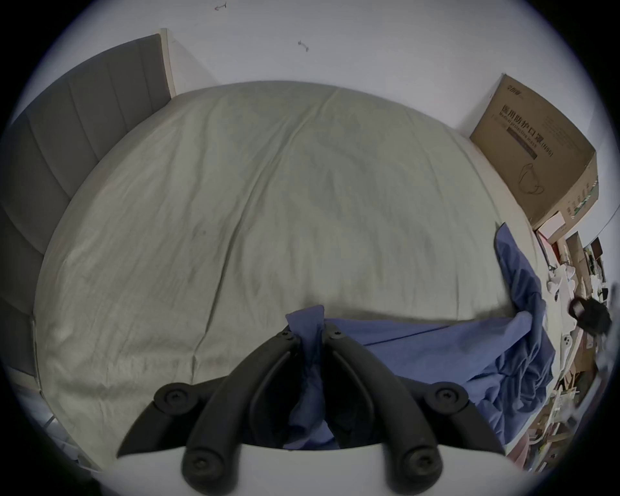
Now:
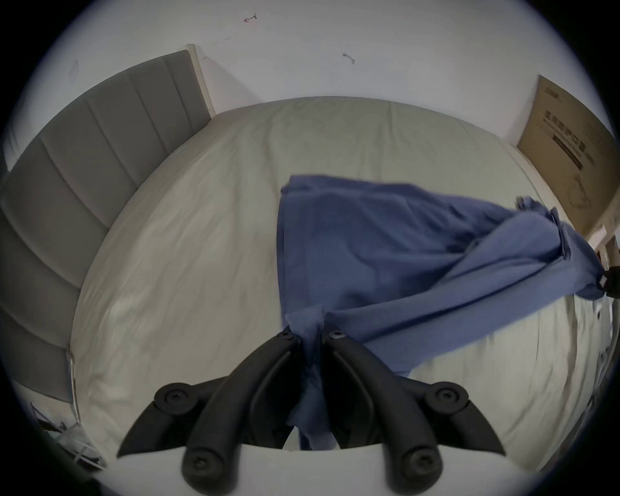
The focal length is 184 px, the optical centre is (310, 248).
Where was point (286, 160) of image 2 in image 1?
[216, 129]
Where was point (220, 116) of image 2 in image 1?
[179, 96]
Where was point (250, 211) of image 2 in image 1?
[175, 166]
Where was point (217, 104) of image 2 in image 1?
[178, 85]
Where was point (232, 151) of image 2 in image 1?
[177, 125]
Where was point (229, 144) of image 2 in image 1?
[177, 120]
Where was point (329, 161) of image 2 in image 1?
[250, 128]
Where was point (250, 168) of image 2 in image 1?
[186, 136]
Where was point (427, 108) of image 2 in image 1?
[377, 96]
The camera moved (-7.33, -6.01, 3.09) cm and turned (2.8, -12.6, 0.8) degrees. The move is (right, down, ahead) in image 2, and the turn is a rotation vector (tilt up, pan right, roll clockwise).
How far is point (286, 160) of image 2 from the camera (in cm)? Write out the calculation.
Match in image 1: (216, 129)
Lens distortion: too large to triangulate
Depth by eye ≈ 26.9 cm
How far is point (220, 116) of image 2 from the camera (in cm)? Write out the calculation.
Match in image 1: (179, 96)
Lens distortion: too large to triangulate
Depth by eye ≈ 55.9 cm
